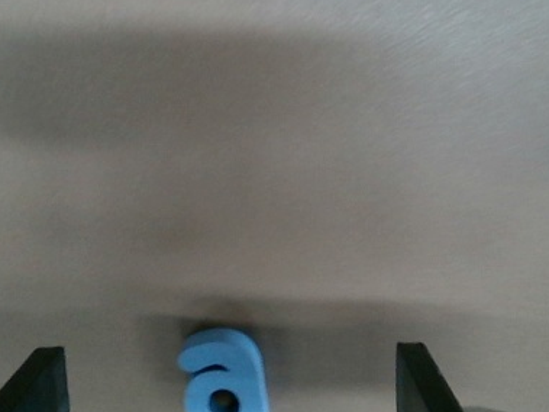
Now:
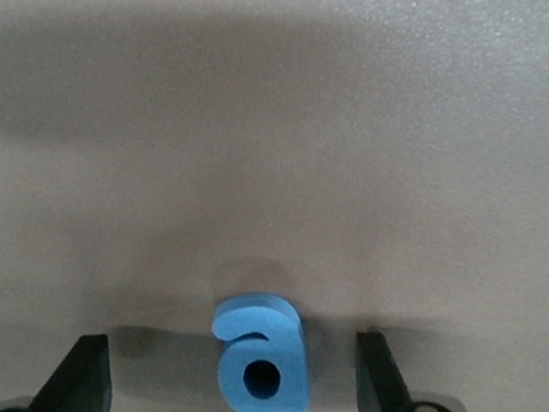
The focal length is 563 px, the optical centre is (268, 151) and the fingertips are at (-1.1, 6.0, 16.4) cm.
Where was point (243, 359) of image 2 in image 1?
[206, 388]
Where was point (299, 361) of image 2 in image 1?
[258, 389]
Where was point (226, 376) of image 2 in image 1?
[192, 402]
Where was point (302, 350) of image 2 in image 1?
[261, 376]
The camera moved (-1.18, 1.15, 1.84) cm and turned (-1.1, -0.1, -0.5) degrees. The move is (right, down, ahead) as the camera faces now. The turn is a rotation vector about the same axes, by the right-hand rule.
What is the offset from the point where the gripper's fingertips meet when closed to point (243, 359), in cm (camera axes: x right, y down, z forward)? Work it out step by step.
Same point in image 1: (206, 388)
Lens distortion: small
Corrected for the turn = (206, 388) rotated by (1.1, 0.1, 0.5) degrees = (205, 375)
Parallax in x = 205 - 243 = -38 px
Pixels from centre = 205 - 268 = -63 px
Depth = (focal length * move right - pixels from centre * move ahead) / parallax = (563 * (-1.18) - (-63) * 1.84) / (-38) = (-664.34 - (-115.92)) / (-38) = -548.42 / (-38) = 14.4 cm
Right of the camera = (x - centre x) * depth / focal length = (243 - 268) * 14.4 / 563 = -0.6 cm
Down from the camera = (y - centre y) * depth / focal length = (359 - 151) * 14.4 / 563 = 5.3 cm
Offset = (right, down, depth) - fingertips = (-0.6, 5.3, 14.4) - (-1.1, 6.0, 16.4) = (0.5, -0.7, -2.0) cm
Between the fingers? yes
